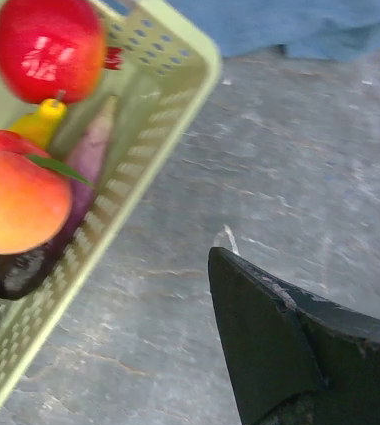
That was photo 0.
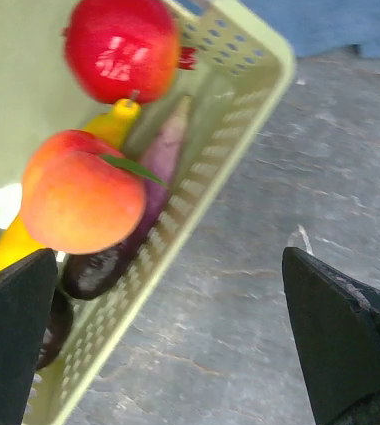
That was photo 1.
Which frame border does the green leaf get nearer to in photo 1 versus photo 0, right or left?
right
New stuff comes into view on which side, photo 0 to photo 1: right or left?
left
